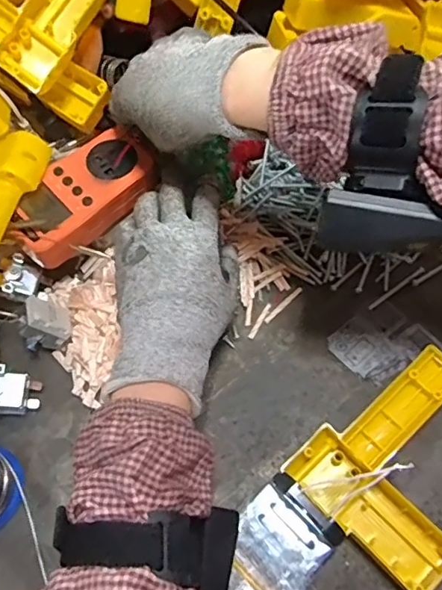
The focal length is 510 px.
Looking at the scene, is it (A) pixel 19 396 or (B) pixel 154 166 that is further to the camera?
(B) pixel 154 166

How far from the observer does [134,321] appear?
34.5 centimetres

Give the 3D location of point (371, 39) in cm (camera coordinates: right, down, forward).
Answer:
(8.1, -13.8, 29.0)

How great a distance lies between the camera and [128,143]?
429 mm

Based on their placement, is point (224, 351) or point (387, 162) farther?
point (224, 351)

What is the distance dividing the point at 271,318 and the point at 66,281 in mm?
181

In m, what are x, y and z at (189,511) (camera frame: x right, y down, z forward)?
(-0.018, 0.120, 0.278)

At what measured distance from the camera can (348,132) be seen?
11.00 inches

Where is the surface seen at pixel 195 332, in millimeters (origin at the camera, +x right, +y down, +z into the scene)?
(-17, 26, 342)

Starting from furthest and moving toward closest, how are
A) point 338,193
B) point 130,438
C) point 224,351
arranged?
point 224,351, point 338,193, point 130,438

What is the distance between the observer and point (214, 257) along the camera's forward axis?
1.198 feet

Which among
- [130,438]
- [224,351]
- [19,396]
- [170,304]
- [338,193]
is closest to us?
[130,438]

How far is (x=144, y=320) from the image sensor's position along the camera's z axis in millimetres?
341

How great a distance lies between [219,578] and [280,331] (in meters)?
0.20

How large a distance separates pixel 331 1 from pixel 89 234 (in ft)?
0.89

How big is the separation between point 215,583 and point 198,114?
10.77 inches

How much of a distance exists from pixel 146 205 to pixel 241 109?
10.9 cm

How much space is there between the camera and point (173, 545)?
0.852 feet

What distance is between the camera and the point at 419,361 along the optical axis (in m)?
0.38

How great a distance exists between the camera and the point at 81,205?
15.92 inches

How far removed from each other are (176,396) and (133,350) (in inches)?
1.59

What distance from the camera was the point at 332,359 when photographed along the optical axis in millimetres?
421
